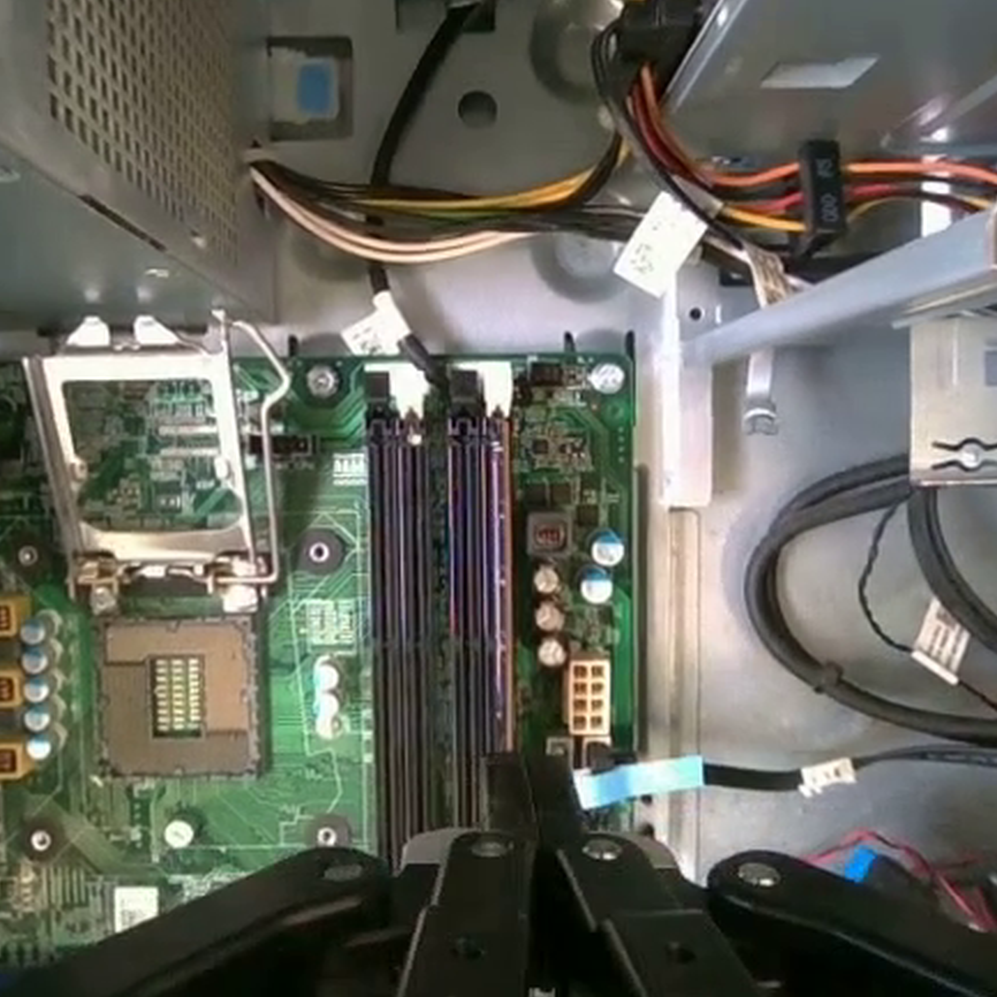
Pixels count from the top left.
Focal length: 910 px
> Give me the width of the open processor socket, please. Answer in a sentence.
Measured across, the open processor socket comes to 0.040 metres.
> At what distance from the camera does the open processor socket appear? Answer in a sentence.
In camera coordinates, the open processor socket has a depth of 0.233 metres.
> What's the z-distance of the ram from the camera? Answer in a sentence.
Measured from the camera, the ram is 0.228 metres away.
